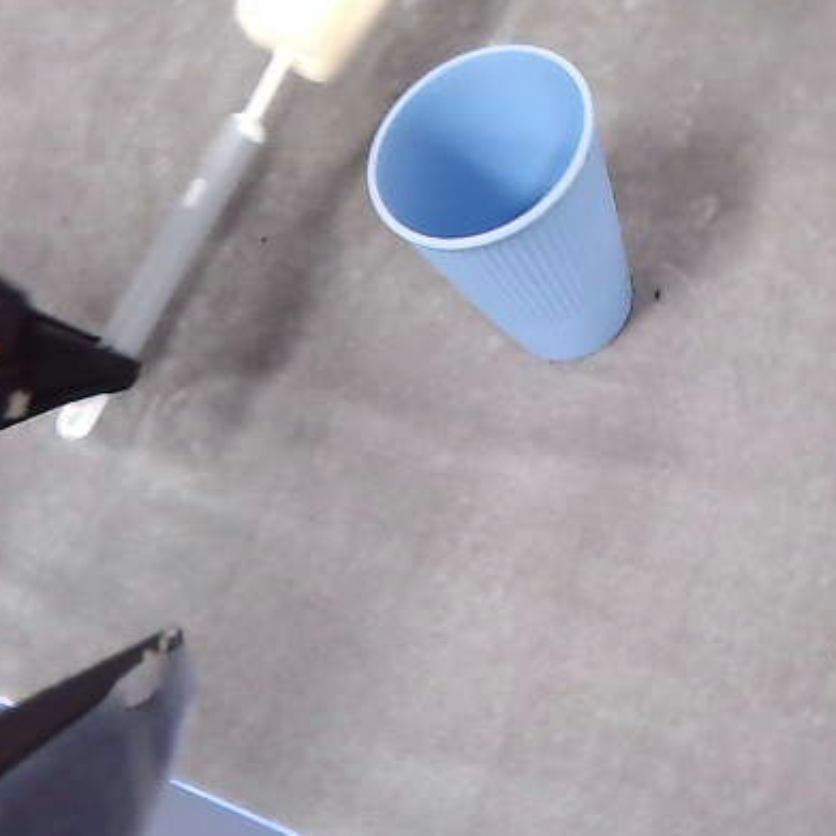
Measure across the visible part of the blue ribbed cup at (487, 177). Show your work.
True size ~ 11.3 cm
Edge pixels: (460, 56), (527, 350)
Size in the image = sqrt((527 - 460)**2 + (350 - 56)**2) = 302 px
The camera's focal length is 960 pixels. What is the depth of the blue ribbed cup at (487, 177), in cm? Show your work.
Distance = focal length * true size / size in the image = 960 * 11.3 / 302 = 35.9 cm
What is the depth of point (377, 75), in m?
0.51
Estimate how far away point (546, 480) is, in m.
0.40
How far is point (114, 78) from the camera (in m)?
0.58
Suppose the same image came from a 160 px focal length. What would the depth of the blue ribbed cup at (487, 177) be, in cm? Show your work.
Distance = focal length * true size / size in the image = 160 * 11.3 / 302 = 6.0 cm
